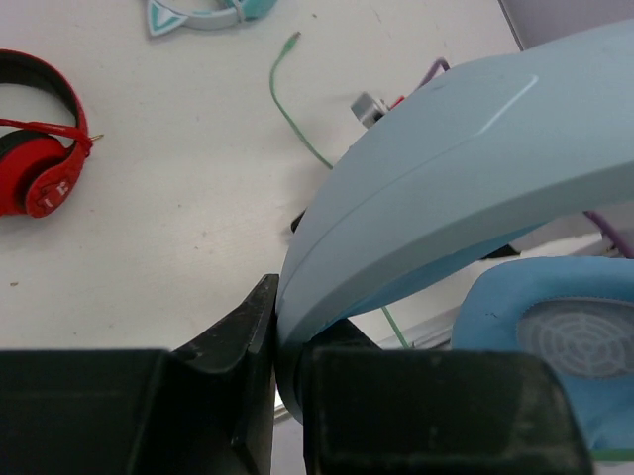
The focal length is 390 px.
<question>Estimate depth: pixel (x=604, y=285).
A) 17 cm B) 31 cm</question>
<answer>A)</answer>
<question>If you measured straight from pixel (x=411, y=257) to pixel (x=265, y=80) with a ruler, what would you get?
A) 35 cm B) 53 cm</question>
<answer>B)</answer>
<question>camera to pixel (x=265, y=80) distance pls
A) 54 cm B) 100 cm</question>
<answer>A)</answer>
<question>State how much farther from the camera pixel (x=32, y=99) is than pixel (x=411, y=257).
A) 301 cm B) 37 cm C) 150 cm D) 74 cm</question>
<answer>B)</answer>
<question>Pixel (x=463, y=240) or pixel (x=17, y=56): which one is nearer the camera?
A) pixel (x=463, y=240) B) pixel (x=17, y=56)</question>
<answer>A)</answer>
